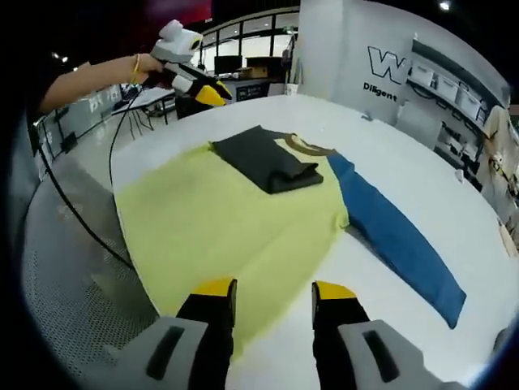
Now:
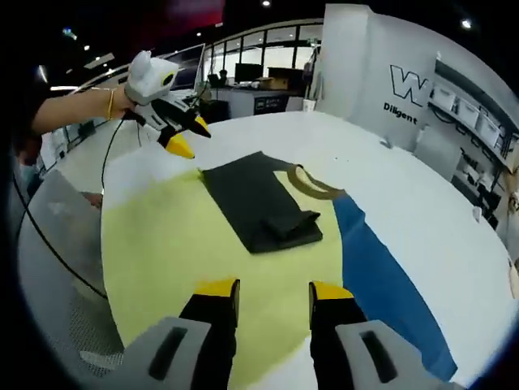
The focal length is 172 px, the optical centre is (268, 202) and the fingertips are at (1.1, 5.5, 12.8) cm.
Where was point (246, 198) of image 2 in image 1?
[255, 158]
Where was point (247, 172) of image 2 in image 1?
[251, 141]
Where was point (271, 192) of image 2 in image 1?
[274, 152]
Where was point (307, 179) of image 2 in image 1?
[303, 144]
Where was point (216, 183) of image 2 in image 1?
[226, 150]
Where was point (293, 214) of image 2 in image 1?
[296, 165]
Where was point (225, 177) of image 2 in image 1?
[233, 145]
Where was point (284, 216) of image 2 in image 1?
[288, 166]
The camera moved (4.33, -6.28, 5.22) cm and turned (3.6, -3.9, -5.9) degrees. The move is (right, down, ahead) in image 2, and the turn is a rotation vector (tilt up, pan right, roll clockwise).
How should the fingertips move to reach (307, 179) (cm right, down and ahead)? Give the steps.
Match in image 1: (303, 144)
Lens distortion: too large to triangulate
Depth ≈ 35.3 cm
Right of the camera ≈ 8.3 cm
Down from the camera ≈ -4.8 cm
Offset = (right, down, depth) - fingertips = (8.3, -4.8, 35.3) - (1.1, 5.5, 12.8) = (7.2, -10.3, 22.5) cm
Between the fingers? no
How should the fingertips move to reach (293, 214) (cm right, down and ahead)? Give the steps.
Match in image 1: (296, 165)
Lens distortion: small
Without the rotation = (296, 165) rotated by (-3.6, 3.9, 5.9) degrees = (311, 179)
Shift in y = 179 - 214 = -35 px
Pixels from centre = 179 - 202 = -23 px
Depth = (focal length · move down - pixels from centre · move ahead) / shift = (172 · (-6.28) - (-23) · 5.22) / (-35) = (-1080.16 - (-120.06)) / (-35) = -960.1 / (-35) = 27.4 cm
Right of the camera = (x - centre x) · depth / focal length = (293 - 268) · 27.4 / 172 = 4.0 cm
Down from the camera = (y - centre y) · depth / focal length = (214 - 202) · 27.4 / 172 = 1.9 cm
Offset = (right, down, depth) - fingertips = (4.0, 1.9, 27.4) - (1.1, 5.5, 12.8) = (2.9, -3.6, 14.6) cm
Between the fingers? no
